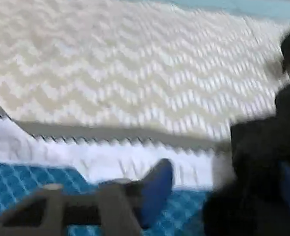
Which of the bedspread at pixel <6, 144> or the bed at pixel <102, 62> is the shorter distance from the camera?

the bedspread

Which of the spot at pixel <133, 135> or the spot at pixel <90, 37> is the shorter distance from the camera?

the spot at pixel <133, 135>

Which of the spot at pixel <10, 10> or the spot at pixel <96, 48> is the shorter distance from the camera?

the spot at pixel <96, 48>

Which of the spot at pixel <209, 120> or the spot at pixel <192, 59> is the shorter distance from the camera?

the spot at pixel <209, 120>

